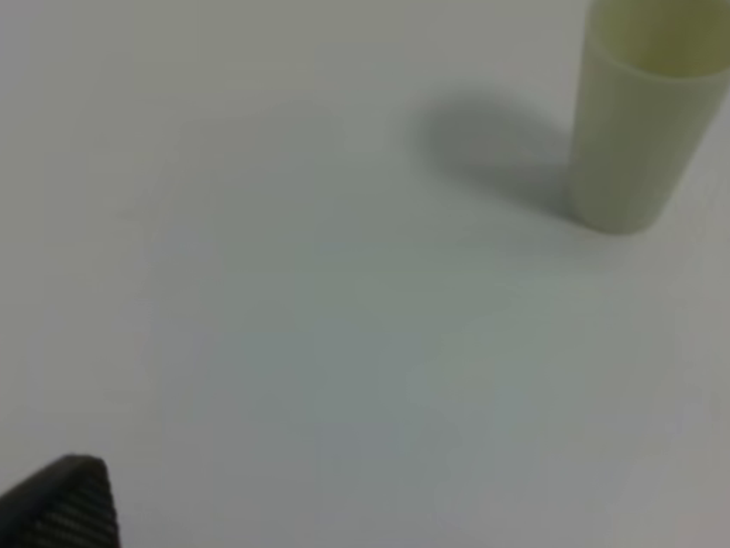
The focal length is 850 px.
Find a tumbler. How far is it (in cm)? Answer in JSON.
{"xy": [651, 102], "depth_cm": 37.5}
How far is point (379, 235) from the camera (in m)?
0.464
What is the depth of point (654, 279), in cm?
44.6
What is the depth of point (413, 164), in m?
0.502
